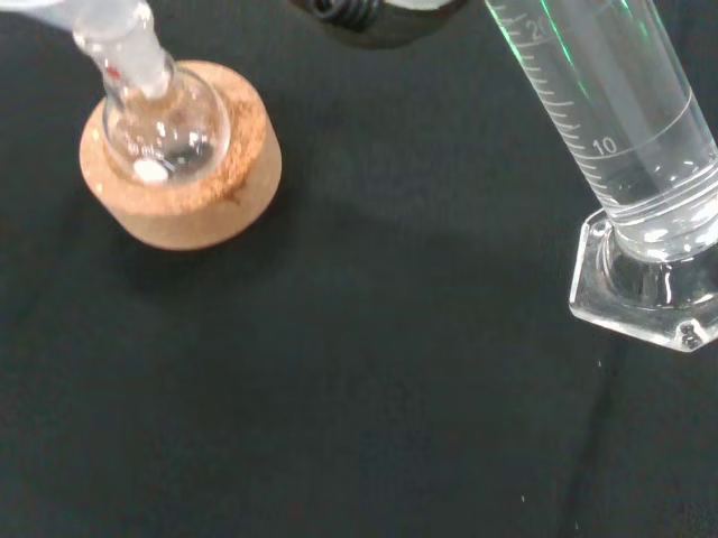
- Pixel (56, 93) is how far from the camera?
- Approx. 34.0 centimetres
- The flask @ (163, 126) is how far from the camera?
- Approx. 25.5 centimetres
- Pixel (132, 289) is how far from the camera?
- Approx. 28.9 centimetres
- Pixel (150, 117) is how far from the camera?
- Approx. 25.1 centimetres
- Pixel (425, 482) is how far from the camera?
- Approx. 24.4 centimetres
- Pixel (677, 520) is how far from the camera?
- Approx. 23.0 centimetres
